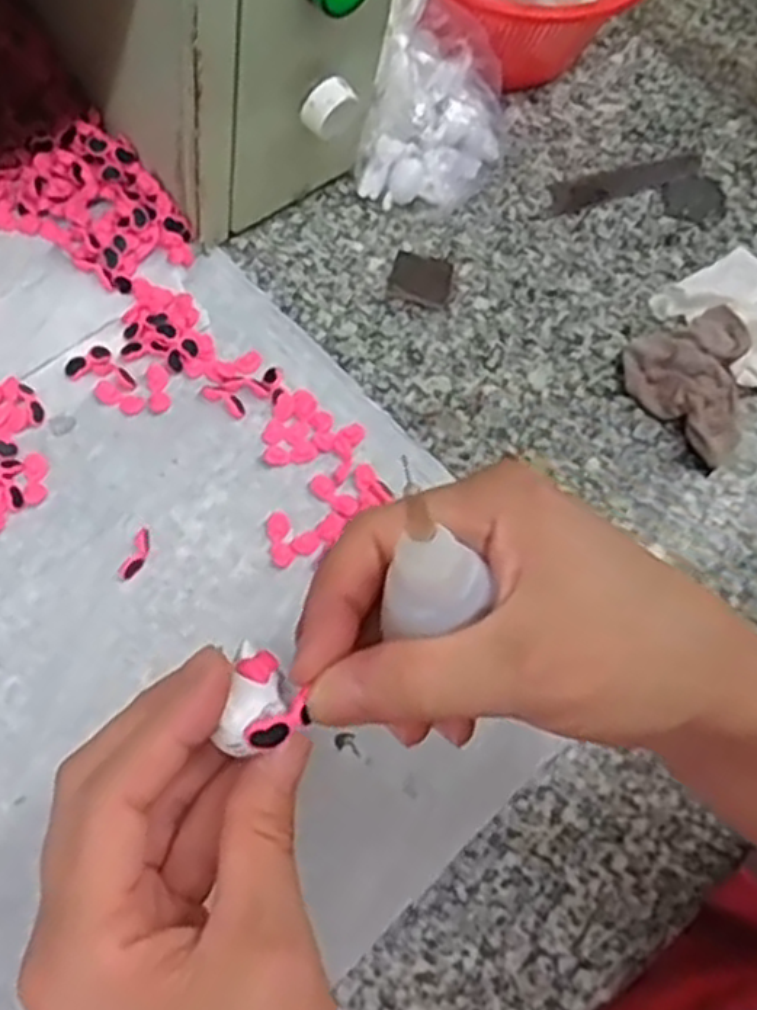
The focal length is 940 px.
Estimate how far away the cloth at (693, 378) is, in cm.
45.0
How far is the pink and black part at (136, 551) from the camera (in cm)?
40.7
